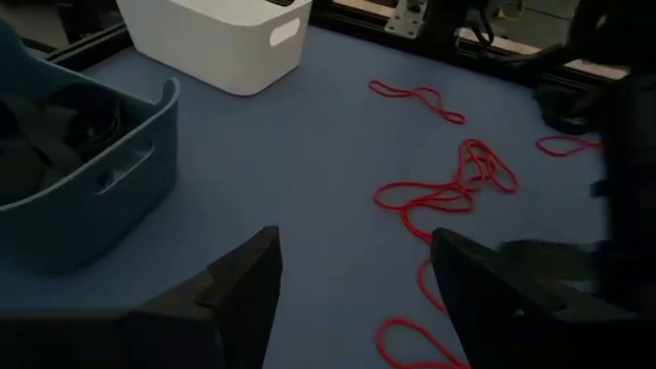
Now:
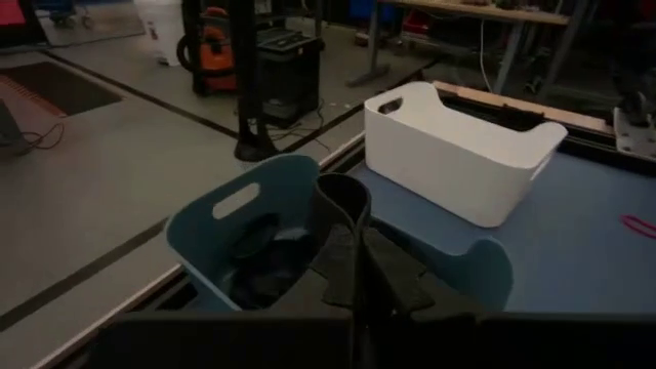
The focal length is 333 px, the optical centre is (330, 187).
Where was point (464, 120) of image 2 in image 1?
out of view
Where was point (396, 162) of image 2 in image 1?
[154, 39]
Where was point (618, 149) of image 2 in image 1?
[385, 28]
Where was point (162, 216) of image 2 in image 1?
out of view
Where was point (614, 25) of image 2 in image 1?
out of view
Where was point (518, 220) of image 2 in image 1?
[277, 89]
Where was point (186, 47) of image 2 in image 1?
out of view
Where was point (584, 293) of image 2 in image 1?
[310, 138]
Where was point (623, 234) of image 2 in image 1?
[365, 94]
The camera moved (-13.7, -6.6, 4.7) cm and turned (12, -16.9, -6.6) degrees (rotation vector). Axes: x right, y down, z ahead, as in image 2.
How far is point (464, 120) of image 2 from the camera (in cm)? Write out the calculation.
In image 1: out of view, so can't triangulate
Depth ≈ 43.2 cm
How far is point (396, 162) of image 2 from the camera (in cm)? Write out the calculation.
In image 1: (154, 39)
Lens distortion: small
Corrected for the turn = (154, 39) rotated by (-12, 16.9, 6.6) degrees = (284, 115)
Parallax in x = 284 - 396 = -112 px
Pixels from centre = 284 - 330 = -46 px
Depth = (focal length · move right - pixels from centre · move ahead) / parallax = (333 · (-13.7) - (-46) · 4.7) / (-112) = (-4562.1 - (-216.2)) / (-112) = -4345.9 / (-112) = 38.8 cm
